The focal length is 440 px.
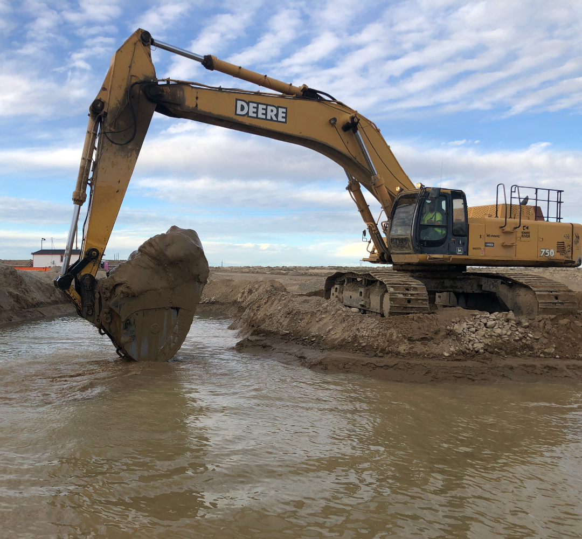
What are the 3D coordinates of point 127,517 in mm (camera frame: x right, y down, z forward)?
(-996, 1513, 2699)

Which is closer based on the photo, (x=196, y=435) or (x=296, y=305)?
(x=196, y=435)

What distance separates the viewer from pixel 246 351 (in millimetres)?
8477

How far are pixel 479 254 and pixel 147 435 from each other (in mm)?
7037

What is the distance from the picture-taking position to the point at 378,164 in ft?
30.5

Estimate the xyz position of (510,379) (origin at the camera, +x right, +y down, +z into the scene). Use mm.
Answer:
(3325, 1664, 6703)

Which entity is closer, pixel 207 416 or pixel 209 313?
pixel 207 416

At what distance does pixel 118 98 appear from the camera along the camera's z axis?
6.75m

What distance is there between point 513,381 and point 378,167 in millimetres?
4895

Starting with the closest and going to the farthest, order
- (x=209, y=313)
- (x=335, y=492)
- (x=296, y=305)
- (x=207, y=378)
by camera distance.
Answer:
(x=335, y=492), (x=207, y=378), (x=296, y=305), (x=209, y=313)

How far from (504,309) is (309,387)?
552 cm

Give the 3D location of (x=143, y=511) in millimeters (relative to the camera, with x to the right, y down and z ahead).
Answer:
(-929, 1518, 2773)

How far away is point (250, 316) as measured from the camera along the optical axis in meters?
11.3

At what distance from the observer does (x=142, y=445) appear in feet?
12.3

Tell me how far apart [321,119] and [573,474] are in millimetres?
7133

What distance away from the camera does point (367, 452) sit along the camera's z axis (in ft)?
12.5

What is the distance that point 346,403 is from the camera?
17.1 ft

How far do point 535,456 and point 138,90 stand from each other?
7047 millimetres

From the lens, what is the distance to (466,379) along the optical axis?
21.7 ft

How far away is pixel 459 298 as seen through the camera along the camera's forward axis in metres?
10.4

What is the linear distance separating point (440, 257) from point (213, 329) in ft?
20.9

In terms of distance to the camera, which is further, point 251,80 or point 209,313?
point 209,313

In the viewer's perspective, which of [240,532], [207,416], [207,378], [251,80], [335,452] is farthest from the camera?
[251,80]
